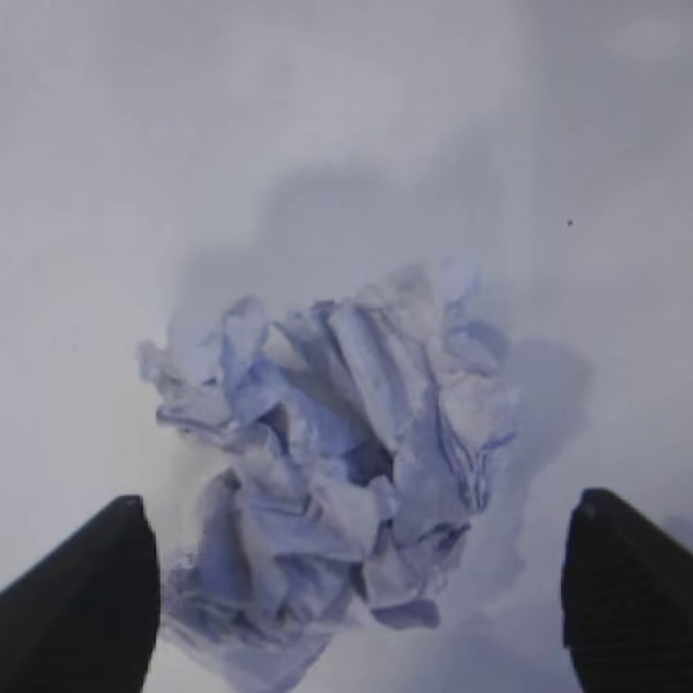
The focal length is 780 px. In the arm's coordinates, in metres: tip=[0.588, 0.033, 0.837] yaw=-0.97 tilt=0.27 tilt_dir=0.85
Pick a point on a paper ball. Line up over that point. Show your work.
Paper ball: pixel (336, 468)
Where the gripper would land: (353, 514)
Gap right in the picture ≈ -0.003 m
Gap up in the picture ≈ 0.007 m
Picture right, in the arm's axes = (cos(yaw), sin(yaw)) = (cos(-0.97), sin(-0.97)) = (0.565, -0.825)
Picture up, in the arm's axes = (-sin(yaw), cos(yaw)) = (0.825, 0.565)
Move = gap right · picture right + gap up · picture up = -0.003 · (0.565, -0.825) + 0.007 · (0.825, 0.565) = (0.004, 0.006) m
Target = tip + move = (0.588, 0.033) + (0.004, 0.006) = (0.592, 0.039) m
Distance to move = √(0.004² + 0.006²) = 0.007 m
Lined up to begin with (within 0.02 m)? 0.007 < 0.02, so yes
